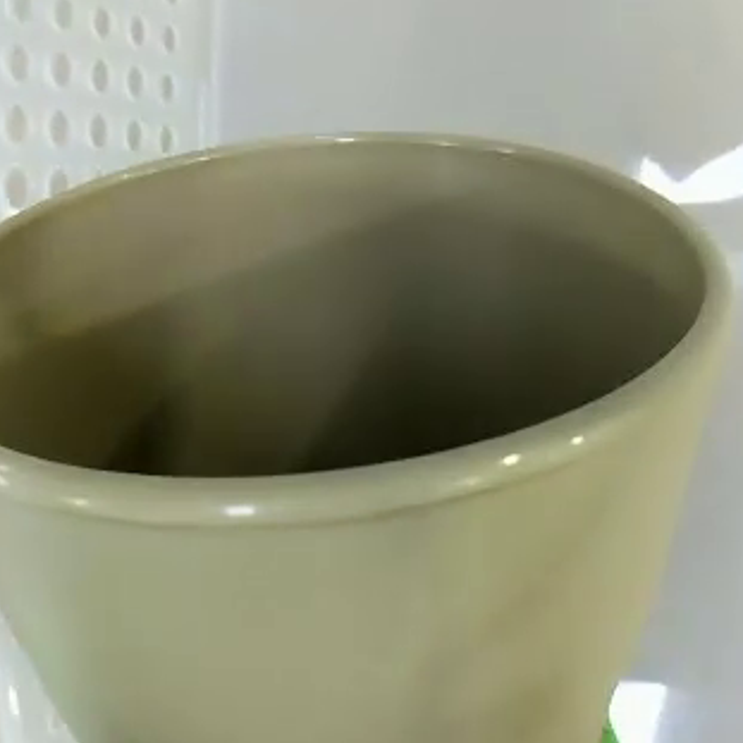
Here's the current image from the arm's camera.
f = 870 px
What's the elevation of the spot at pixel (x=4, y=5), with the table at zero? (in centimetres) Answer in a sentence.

Relative to the table, the height of the spot at pixel (x=4, y=5) is 11.5 centimetres.

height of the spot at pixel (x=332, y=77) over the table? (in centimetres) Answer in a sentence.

Measured up from the table, the spot at pixel (x=332, y=77) is at 0.0 centimetres.

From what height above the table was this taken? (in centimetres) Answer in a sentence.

The lens's height over the table is 22.7 centimetres.

